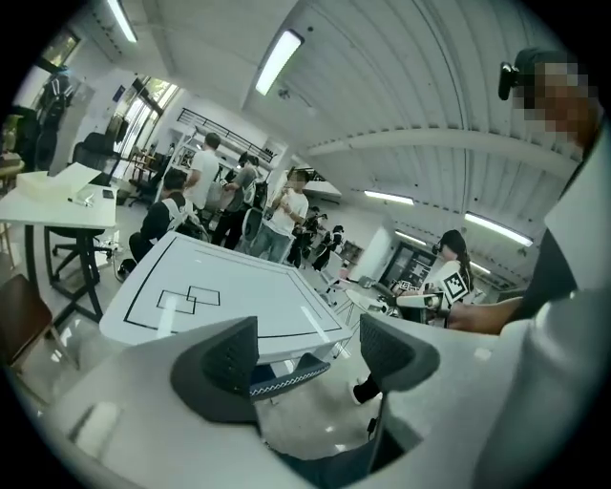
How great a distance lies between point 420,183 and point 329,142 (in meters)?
1.965

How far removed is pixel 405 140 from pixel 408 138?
5.8cm

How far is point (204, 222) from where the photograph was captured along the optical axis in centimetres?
207.2

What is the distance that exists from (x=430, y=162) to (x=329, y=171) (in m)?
2.605

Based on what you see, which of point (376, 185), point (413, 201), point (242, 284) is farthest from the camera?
point (376, 185)

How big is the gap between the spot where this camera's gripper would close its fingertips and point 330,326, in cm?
53.7

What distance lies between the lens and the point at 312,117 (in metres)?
2.048

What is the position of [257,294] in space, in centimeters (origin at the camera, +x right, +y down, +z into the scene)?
(-19.0, 18.3, 52.2)

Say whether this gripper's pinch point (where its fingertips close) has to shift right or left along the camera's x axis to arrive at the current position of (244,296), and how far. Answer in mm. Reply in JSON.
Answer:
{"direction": "left", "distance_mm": 227}

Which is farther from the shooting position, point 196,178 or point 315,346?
point 196,178

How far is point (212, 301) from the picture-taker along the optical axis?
14.41 inches

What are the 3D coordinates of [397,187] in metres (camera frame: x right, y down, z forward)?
(2.023, -1.326, 2.775)

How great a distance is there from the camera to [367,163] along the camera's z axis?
2625mm

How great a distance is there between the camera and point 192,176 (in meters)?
1.080

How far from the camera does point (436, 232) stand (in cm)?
349.3

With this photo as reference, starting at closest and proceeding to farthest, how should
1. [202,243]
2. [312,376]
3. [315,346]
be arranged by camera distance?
[312,376], [315,346], [202,243]

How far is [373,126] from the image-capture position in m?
1.626

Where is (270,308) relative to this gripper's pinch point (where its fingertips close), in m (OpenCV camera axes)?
(-0.139, 0.167, 0.379)

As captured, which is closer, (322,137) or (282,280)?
(282,280)

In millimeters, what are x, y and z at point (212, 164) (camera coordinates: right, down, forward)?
(-981, -856, 1221)

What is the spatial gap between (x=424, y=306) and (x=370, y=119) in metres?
2.398

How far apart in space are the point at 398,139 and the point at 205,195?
2499mm

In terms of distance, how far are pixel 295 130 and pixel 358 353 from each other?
163.84 inches

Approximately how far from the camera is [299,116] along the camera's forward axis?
7.054 feet

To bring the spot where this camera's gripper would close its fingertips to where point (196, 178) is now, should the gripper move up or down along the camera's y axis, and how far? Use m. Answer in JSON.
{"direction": "up", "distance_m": 0.722}

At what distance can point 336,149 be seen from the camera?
2481mm

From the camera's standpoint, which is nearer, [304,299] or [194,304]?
[194,304]
